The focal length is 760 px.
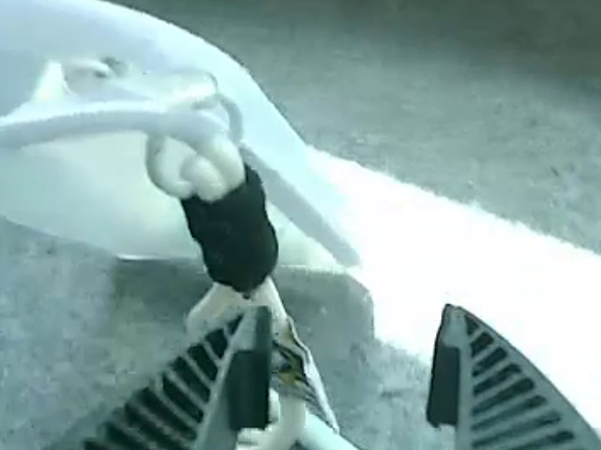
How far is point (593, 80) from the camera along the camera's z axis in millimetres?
398

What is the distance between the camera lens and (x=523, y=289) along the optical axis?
32.6cm

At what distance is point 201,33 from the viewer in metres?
0.481

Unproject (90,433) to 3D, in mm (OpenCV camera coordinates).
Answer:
(-25, 25, 96)

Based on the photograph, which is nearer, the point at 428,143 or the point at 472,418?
the point at 472,418

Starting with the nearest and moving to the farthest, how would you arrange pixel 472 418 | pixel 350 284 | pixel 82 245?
pixel 472 418 → pixel 350 284 → pixel 82 245

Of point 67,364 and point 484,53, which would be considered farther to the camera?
point 484,53

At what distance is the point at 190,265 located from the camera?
365mm

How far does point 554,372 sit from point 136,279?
0.190m

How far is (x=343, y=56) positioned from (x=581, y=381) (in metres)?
0.232

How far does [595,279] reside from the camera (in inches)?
12.71

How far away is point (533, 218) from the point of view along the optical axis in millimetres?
348

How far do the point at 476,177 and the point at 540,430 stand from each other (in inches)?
11.10

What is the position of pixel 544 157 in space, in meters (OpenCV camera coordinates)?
(0.119, -0.033, 0.370)

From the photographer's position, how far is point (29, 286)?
14.65 inches

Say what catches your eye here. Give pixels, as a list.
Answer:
- white pull cord [207, 174]

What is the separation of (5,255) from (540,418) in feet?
1.105

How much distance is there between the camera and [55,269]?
37.6 cm
